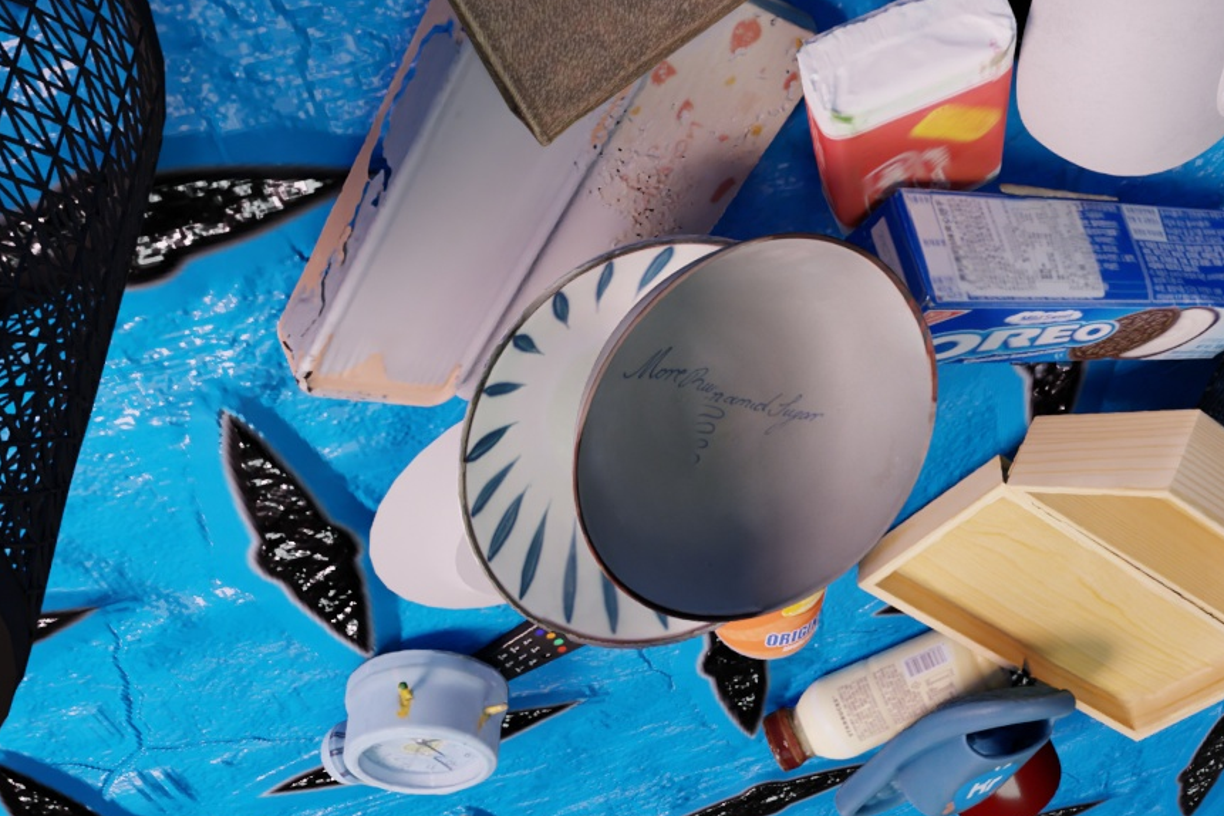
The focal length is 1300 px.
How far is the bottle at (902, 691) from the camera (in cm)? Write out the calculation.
Opposite edges: (769, 750), (977, 652)
True size: about 15.1 cm
Apparent size = sqrt((977 - 769)^2 + (750 - 652)^2) = 230 px
Depth = focal length * true size / apparent size = 1300 * 15.1 / 230 = 85.3 cm
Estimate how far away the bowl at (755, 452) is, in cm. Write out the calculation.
Opposite edges: (755, 238), (755, 617)
True size: about 14.3 cm
Apparent size = 617 - 238 = 379 px
Depth = focal length * true size / apparent size = 1300 * 14.3 / 379 = 49.1 cm
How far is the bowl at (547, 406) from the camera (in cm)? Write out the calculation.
Opposite edges: (640, 241), (622, 647)
True size: about 17.1 cm
Apparent size = sqrt((640 - 622)^2 + (647 - 241)^2) = 406 px
Depth = focal length * true size / apparent size = 1300 * 17.1 / 406 = 54.8 cm
